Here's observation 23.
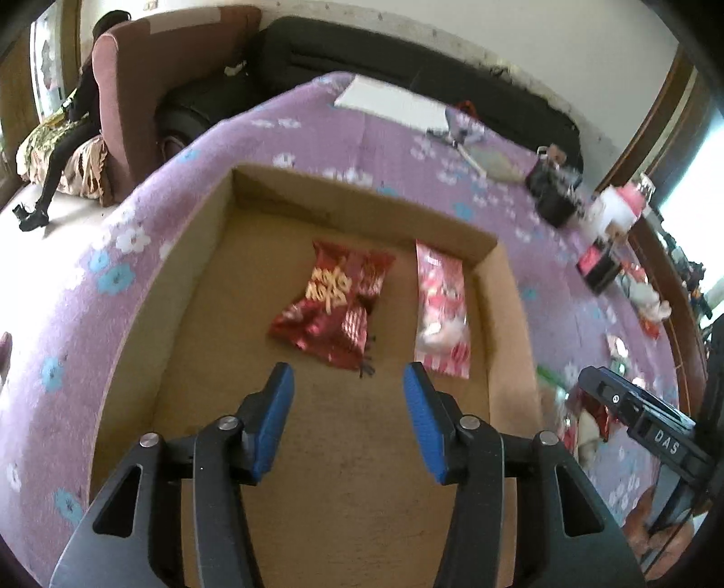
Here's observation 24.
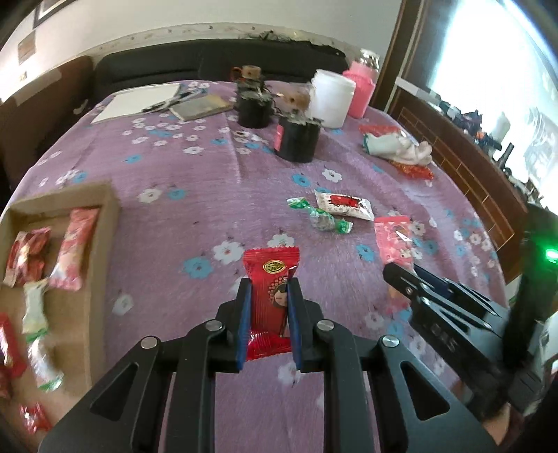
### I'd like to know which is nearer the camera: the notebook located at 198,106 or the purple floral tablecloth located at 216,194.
The purple floral tablecloth

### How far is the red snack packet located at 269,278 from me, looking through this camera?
11.3 cm

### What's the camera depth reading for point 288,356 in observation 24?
13.7 cm

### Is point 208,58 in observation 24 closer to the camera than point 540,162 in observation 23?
No

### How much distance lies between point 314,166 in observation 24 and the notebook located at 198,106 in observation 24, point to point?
26.0 cm

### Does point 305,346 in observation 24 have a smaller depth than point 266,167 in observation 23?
Yes

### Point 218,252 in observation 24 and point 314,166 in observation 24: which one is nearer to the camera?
Point 218,252 in observation 24

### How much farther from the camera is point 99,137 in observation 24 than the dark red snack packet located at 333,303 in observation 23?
12.9 cm

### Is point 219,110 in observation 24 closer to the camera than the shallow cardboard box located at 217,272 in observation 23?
No

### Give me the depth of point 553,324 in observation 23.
20.8 cm

